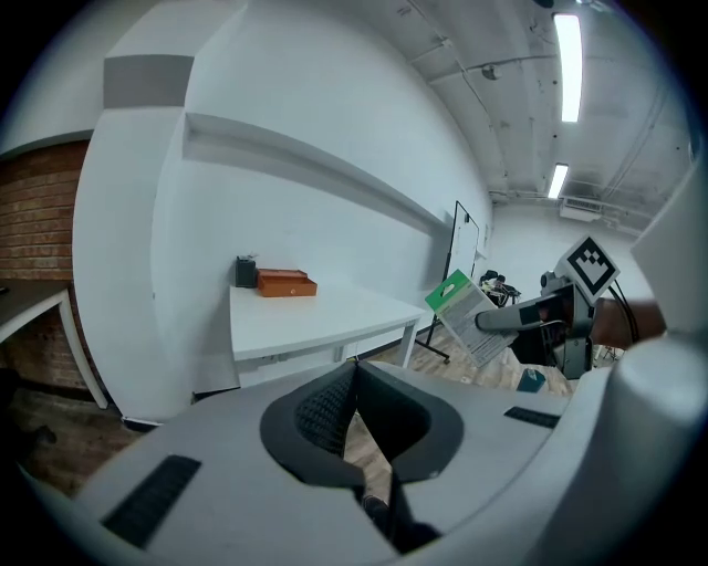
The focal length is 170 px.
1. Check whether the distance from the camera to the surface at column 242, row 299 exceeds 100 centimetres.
No.
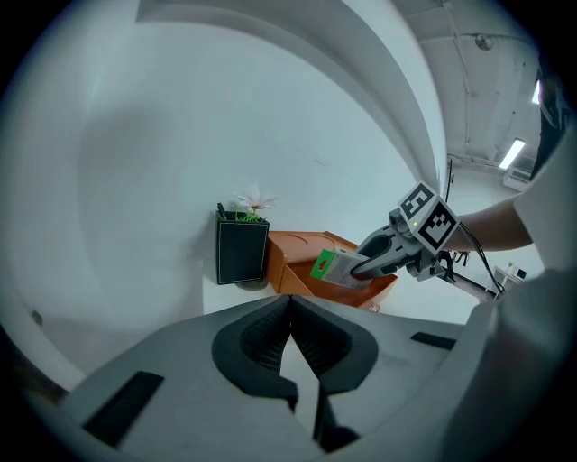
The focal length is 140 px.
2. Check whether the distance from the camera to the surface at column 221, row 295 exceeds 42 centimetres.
No.
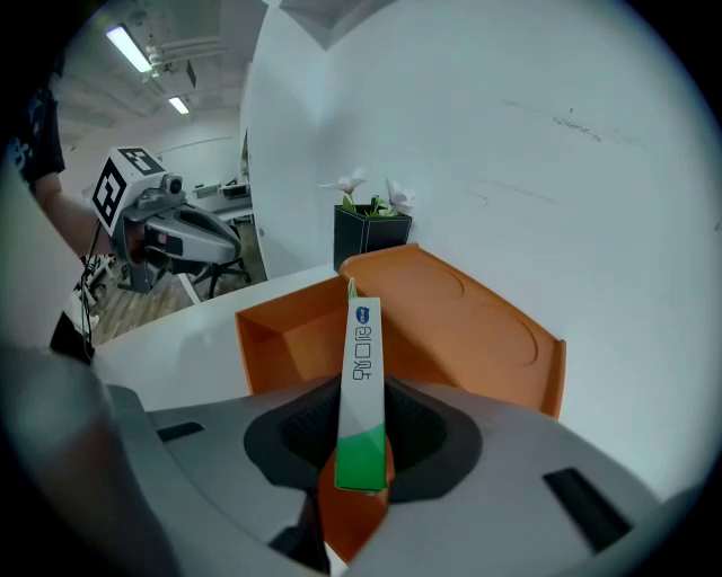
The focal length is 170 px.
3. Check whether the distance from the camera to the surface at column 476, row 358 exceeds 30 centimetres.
No.
